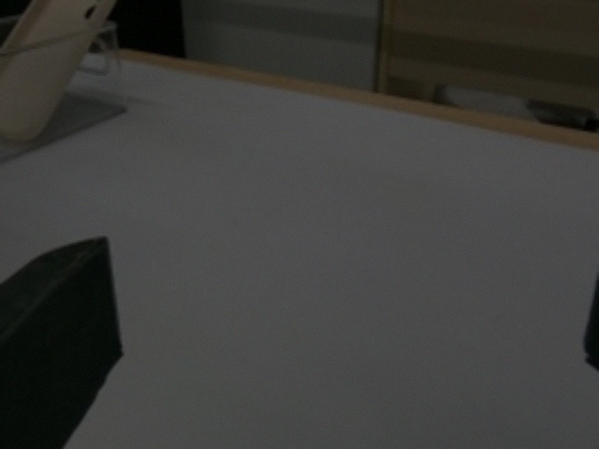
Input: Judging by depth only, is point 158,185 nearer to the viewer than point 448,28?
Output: Yes
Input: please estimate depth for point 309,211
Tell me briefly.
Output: The camera is 30.8 cm from point 309,211.
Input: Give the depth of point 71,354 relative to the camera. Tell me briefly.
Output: It's 7.7 cm away.
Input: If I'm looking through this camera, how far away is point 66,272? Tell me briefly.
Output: The camera is 7.7 cm from point 66,272.
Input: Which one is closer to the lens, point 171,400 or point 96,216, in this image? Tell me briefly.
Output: Should be point 171,400.
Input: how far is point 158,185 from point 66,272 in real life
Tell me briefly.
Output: It comes to 26.9 cm.
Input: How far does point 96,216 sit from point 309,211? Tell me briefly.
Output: It comes to 12.8 cm.
